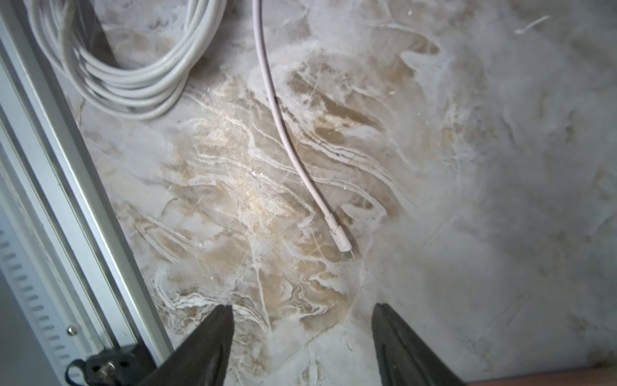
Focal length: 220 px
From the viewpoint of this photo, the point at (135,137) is 16 cm away.
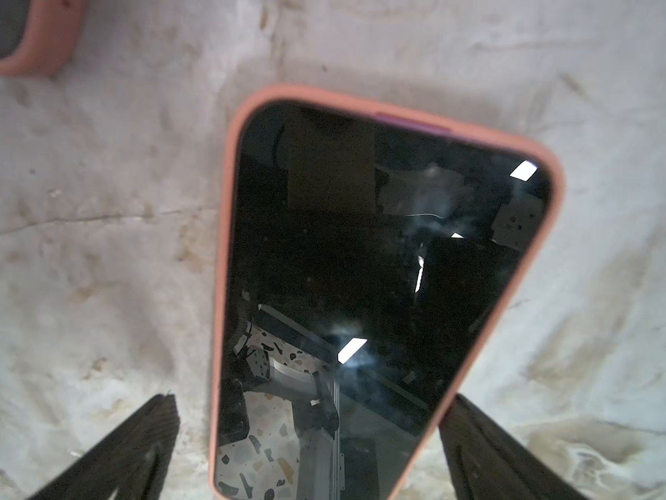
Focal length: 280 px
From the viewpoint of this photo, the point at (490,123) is 7 cm away.
